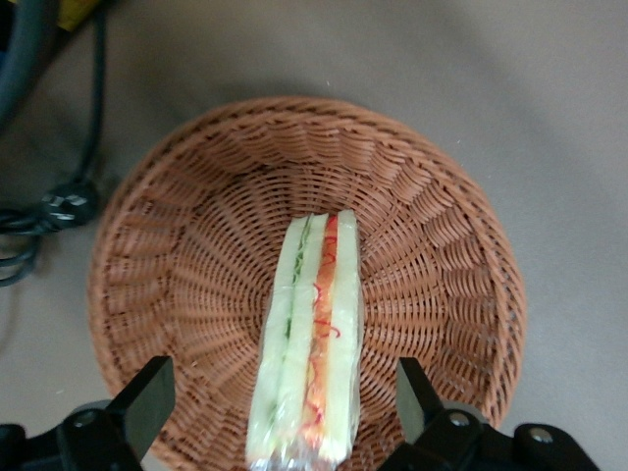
Q1. If air were blown at the basket located at [196, 255] from the outside inward toward the photo's middle, which way would the basket located at [196, 255] be pushed, left or right?
A1. right

Q2. Does a leftward nudge carry the basket located at [196, 255] away from the centre or toward the centre of the image?
A2. away from the centre

